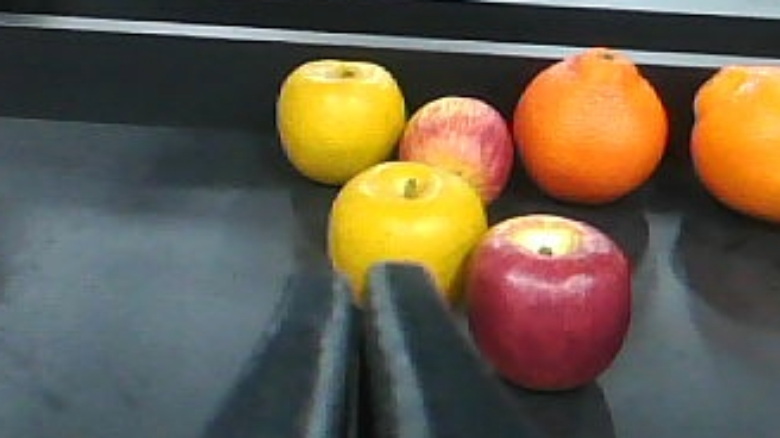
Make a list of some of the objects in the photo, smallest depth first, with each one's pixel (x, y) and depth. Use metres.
1. red apple: [550, 298]; 0.534 m
2. yellow lemon: [426, 215]; 0.586 m
3. red apple: [464, 136]; 0.694 m
4. orange fruit: [588, 129]; 0.704 m
5. yellow lemon: [336, 120]; 0.714 m

